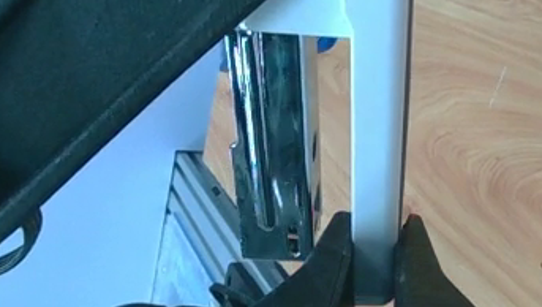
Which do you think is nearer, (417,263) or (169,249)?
(417,263)

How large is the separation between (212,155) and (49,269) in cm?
24.3

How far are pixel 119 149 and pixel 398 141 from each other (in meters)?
0.697

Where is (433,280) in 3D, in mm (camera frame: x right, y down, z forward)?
(25, 19, 101)

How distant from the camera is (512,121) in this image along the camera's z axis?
0.324 m

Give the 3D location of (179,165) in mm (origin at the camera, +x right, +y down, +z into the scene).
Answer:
(-98, 13, 802)

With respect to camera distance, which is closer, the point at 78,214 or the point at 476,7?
the point at 476,7

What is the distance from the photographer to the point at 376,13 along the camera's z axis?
0.318 feet

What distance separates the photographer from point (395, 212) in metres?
0.119

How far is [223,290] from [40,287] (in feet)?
0.933

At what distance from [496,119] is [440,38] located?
0.068 meters

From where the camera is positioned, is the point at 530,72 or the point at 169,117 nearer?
the point at 530,72

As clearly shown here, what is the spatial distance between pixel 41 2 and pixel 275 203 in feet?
0.178

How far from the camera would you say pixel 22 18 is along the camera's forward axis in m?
0.108

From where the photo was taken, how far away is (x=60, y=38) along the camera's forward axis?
0.353 feet

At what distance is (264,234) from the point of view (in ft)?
0.455

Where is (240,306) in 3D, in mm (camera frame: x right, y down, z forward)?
(-22, 129, 594)

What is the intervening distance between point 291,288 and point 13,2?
2.26 inches

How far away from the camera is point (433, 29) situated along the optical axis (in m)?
0.386

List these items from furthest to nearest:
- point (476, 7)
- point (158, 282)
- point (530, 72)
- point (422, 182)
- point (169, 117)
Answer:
1. point (158, 282)
2. point (169, 117)
3. point (422, 182)
4. point (476, 7)
5. point (530, 72)

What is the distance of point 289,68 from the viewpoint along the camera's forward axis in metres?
0.118

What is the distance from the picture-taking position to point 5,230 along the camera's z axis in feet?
0.402

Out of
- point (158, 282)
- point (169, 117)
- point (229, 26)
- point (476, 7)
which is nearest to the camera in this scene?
point (229, 26)
